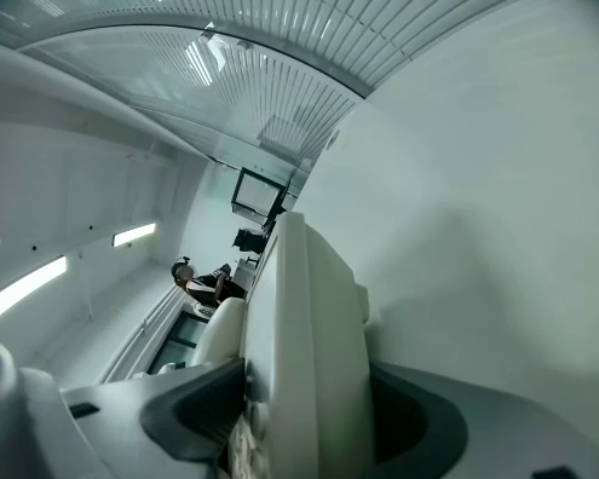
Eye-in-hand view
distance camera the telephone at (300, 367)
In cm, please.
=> 5.4cm
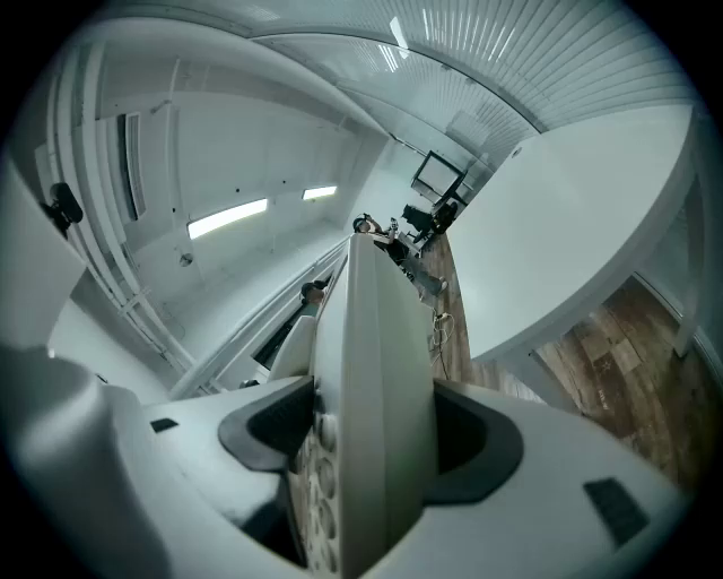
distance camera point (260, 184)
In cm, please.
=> 242.5cm
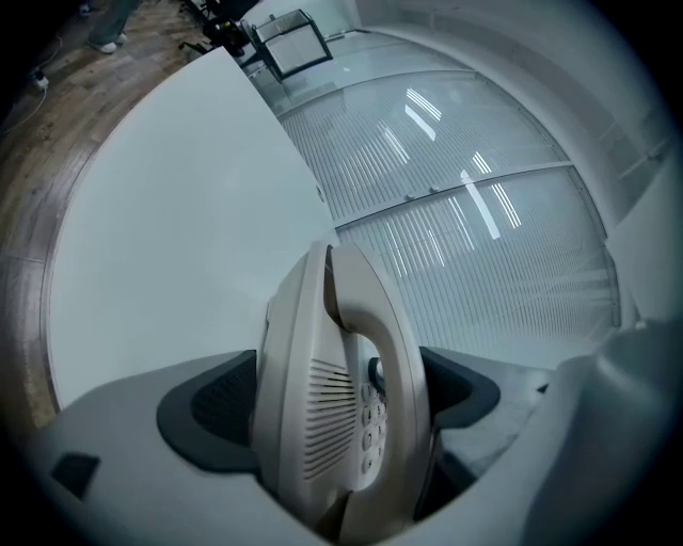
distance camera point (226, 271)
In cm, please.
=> 10.7cm
